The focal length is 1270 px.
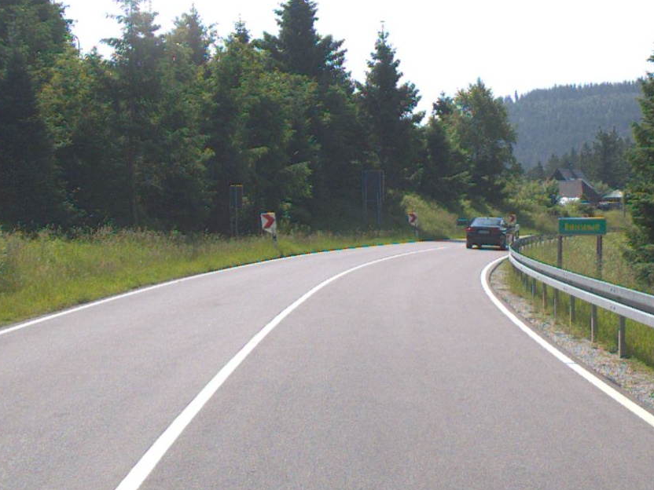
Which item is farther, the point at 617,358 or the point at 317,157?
the point at 317,157

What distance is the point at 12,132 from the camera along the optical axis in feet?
126

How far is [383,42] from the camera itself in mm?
79536

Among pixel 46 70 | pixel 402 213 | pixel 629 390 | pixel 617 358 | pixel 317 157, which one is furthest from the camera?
pixel 402 213

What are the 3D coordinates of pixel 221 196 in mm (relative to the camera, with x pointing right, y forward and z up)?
(-4862, 58684, 2126)

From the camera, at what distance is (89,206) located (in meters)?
45.3

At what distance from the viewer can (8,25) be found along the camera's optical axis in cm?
4713

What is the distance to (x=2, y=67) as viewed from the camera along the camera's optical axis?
41.3m

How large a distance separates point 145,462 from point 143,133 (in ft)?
127

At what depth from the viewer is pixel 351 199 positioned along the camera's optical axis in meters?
76.3

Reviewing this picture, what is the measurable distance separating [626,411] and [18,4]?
136 ft

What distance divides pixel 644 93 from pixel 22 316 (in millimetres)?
34795

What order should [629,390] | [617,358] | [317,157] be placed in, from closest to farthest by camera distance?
[629,390]
[617,358]
[317,157]

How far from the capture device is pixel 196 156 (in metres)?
54.8

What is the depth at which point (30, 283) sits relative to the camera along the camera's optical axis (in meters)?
22.5

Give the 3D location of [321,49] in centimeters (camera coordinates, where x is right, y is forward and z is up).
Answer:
(-37, 7833, 1150)

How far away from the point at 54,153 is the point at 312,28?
36.8 metres

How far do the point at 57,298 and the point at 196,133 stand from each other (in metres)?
34.5

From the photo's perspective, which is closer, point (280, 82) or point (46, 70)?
point (46, 70)

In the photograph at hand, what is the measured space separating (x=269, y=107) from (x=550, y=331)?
45735 mm

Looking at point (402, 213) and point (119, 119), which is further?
point (402, 213)

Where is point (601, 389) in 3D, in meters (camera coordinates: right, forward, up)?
(2.47, 11.35, -1.24)

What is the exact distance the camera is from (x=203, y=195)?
54295 millimetres
